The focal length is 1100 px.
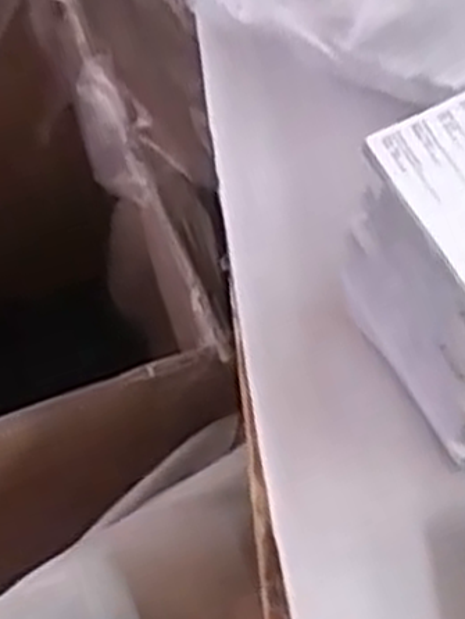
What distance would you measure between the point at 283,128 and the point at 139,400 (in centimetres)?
21.9

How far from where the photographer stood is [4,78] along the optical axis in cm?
92.2

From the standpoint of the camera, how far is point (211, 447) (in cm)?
68.0

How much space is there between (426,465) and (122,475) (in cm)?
28.3

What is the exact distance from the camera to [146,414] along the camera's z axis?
67.6 cm

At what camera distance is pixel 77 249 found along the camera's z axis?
1.090m

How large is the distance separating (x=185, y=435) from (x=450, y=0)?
315 millimetres

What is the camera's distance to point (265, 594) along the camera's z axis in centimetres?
43.9

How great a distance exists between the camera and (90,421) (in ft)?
2.204

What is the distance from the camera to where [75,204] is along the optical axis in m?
1.042

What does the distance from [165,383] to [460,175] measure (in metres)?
0.309

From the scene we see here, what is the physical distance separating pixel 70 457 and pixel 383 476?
0.280 metres

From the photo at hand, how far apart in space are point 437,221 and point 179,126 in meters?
0.499

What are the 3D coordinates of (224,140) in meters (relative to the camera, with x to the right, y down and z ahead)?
(-0.004, -0.081, 0.549)

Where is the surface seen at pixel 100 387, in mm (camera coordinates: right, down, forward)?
(-79, 48, 670)

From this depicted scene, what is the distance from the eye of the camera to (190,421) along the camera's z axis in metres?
0.683

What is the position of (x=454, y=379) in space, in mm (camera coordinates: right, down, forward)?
(86, 27, 421)

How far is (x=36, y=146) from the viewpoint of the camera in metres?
0.982
